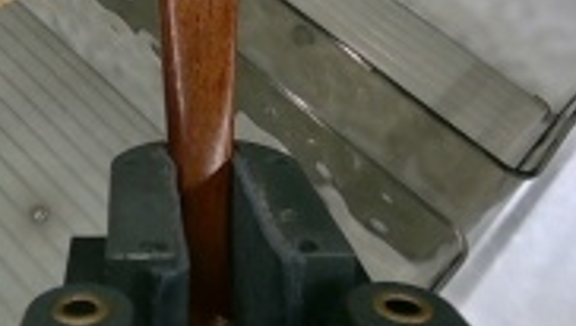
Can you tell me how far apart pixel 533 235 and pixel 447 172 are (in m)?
0.098

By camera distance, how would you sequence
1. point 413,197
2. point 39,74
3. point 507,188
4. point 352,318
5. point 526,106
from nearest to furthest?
point 352,318
point 413,197
point 507,188
point 39,74
point 526,106

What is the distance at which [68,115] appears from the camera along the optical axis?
0.311 meters

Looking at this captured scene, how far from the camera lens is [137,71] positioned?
0.314 m

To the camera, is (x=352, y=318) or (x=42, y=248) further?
(x=42, y=248)

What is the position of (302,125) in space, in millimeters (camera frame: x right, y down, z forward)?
(4, -14, 264)

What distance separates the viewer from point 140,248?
0.073 m

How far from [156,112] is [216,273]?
237mm

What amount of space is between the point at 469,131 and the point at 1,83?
246mm

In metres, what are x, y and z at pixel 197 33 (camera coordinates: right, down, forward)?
(-0.012, -0.017, 0.088)

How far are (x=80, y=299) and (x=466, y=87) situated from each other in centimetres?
37.2

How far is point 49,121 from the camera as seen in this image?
0.305 metres

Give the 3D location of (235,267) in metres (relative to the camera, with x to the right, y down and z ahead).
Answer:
(-0.007, 0.014, 0.093)

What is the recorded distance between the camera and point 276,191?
8.6 centimetres

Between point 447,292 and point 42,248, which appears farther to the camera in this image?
point 447,292

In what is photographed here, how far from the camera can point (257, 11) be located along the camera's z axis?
0.299 metres

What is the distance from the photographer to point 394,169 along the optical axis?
30.4 centimetres

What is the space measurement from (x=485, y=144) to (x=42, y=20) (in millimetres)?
243

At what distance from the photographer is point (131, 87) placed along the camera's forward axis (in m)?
0.322

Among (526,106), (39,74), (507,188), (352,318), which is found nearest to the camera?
(352,318)

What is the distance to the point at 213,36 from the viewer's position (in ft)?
0.290

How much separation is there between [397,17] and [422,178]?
16.3 cm

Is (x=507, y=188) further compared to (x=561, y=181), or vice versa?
(x=561, y=181)
